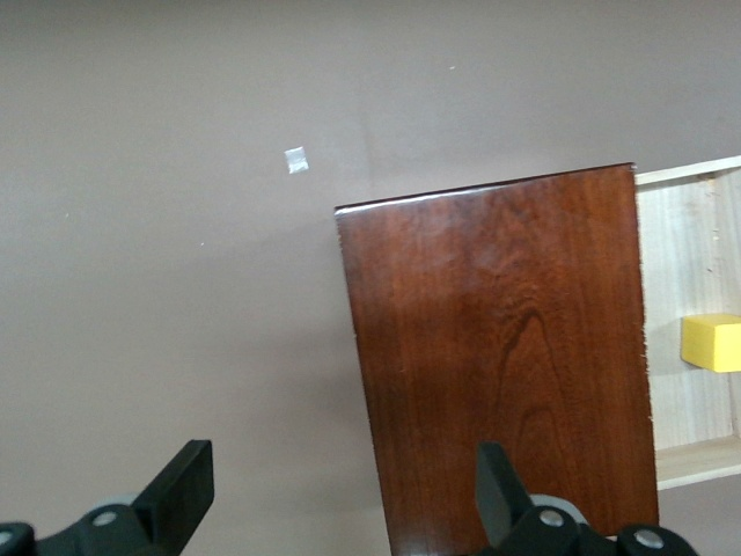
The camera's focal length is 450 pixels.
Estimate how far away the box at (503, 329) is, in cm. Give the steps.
True size ≈ 27.4 cm
Edge pixels: (483, 186), (526, 484)
Size in pixels = √((526 - 483)² + (484 - 186)²) = 301 px
Distance from the camera = focal length · true size / size in pixels = 450 · 27.4 / 301 = 41.0 cm
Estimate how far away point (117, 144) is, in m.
0.573
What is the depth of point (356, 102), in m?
0.566
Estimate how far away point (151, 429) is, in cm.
62.7
